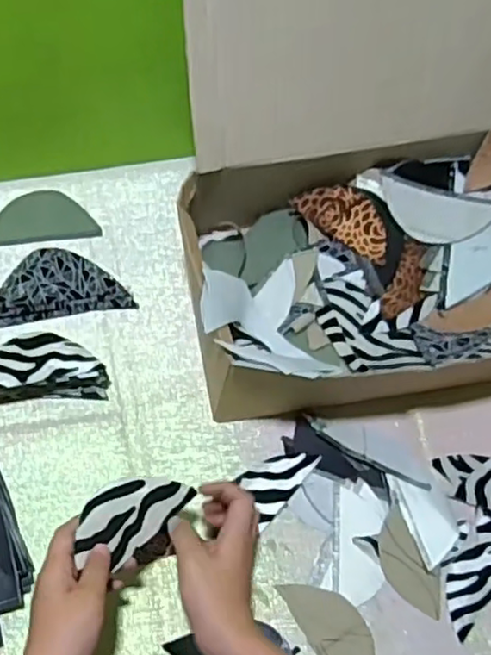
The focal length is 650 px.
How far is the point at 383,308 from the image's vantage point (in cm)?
63.6

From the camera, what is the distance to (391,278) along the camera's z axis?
25.37 inches

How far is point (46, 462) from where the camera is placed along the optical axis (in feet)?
1.837

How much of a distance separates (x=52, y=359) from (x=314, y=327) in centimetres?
23.5

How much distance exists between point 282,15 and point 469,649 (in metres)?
0.530

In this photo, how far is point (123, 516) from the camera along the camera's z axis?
0.464m

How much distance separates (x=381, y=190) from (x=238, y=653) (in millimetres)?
433

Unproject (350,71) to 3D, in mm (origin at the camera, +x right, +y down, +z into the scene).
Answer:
(79, -199, 634)

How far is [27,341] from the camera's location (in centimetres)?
56.8

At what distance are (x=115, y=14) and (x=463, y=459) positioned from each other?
1.589ft

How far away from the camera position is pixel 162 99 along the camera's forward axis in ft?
2.266

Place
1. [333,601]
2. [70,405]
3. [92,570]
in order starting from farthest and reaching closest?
[70,405] > [333,601] > [92,570]

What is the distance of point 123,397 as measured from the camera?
607 mm

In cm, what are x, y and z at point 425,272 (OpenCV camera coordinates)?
(15.5, -3.8, 64.9)

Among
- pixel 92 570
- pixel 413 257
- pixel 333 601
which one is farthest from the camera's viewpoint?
pixel 413 257

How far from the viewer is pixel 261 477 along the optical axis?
0.579 m

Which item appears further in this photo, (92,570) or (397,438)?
(397,438)

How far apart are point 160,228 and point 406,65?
250mm

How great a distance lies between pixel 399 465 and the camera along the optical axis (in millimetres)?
596

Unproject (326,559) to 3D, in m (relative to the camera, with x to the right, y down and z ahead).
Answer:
(0.070, 0.201, 0.548)

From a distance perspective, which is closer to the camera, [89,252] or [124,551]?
[124,551]

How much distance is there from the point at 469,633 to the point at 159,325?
391mm
